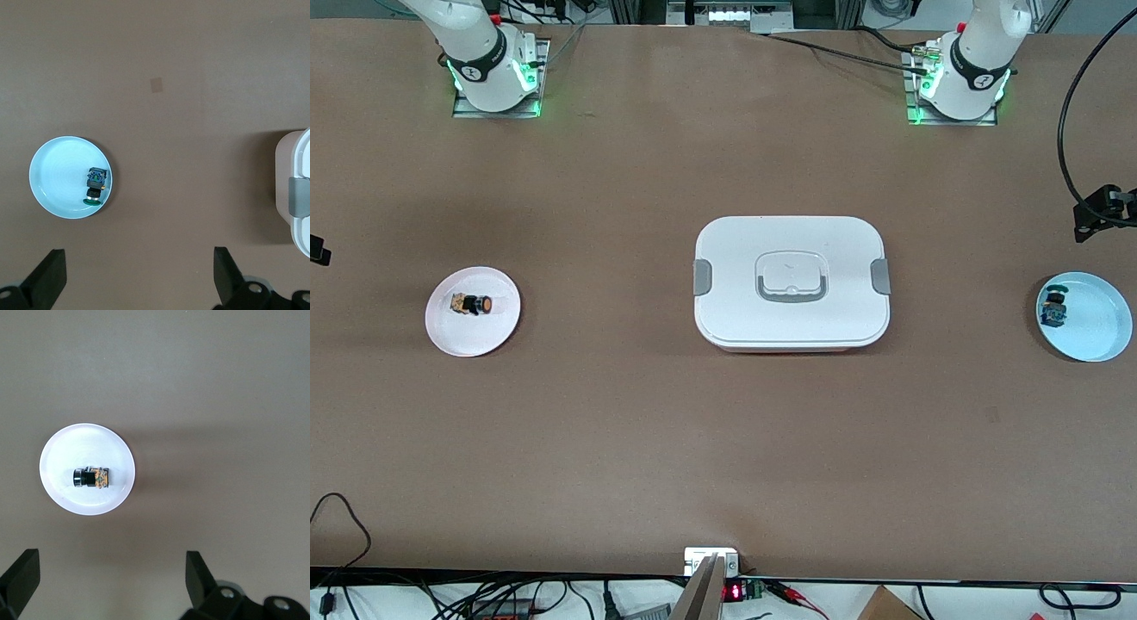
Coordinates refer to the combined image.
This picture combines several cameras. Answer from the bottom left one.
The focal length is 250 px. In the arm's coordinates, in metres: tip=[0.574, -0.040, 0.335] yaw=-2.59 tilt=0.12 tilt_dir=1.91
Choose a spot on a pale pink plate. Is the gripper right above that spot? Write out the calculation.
Pale pink plate: at (62, 487)
Going straight down, the gripper lands at: (128, 457)
Offset right in the picture ≈ -0.135 m
Offset up in the picture ≈ -0.065 m
Picture right, in the arm's axes = (cos(yaw), sin(yaw)) = (cos(-2.59), sin(-2.59)) = (-0.852, -0.524)
Picture up, in the arm's axes = (-sin(yaw), cos(yaw)) = (0.524, -0.852)
Move = offset right * picture right + offset up * picture up = -0.135 * (-0.852, -0.524) + (-0.065) * (0.524, -0.852) = (0.081, 0.126) m
New position = tip + move = (0.574, -0.040) + (0.081, 0.126) = (0.655, 0.086) m
Length of the move = sqrt(0.081^2 + 0.126^2) = 0.150 m
Lined up (within 0.02 m)? 0.150 >= 0.02, so no
